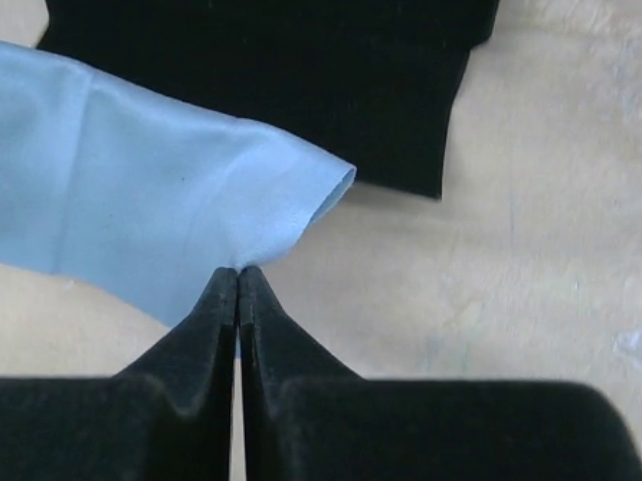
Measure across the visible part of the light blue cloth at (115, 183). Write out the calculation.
Physical span ≈ 6.0 cm
Opposite edges: (87, 279), (144, 90)
Apparent span = sqrt((144 - 87)^2 + (279 - 90)^2) = 197 px
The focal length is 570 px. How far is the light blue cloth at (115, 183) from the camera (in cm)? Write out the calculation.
Depth = focal length * physical span / apparent span = 570 * 6.0 / 197 = 17.4 cm
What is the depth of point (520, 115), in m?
0.202
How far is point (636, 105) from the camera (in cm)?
19.5
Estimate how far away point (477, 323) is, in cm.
21.6
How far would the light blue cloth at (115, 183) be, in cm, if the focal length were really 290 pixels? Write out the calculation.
Depth = focal length * physical span / apparent span = 290 * 6.0 / 197 = 8.8 cm
